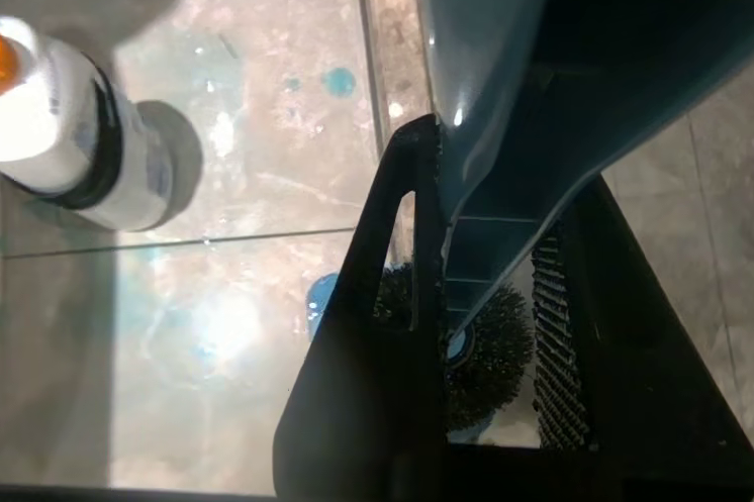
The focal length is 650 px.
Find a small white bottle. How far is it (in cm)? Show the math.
Pixel: (48, 123)
Edges: (7, 176), (84, 56)
Apparent span = sqrt((84 - 7)^2 + (176 - 56)^2) = 143 px
Actual span ≈ 7.6 cm
Depth = focal length * actual span / apparent span = 650 * 7.6 / 143 = 34.5 cm
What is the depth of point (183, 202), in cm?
54.0
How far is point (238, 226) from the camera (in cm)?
54.2
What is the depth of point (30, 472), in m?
0.479
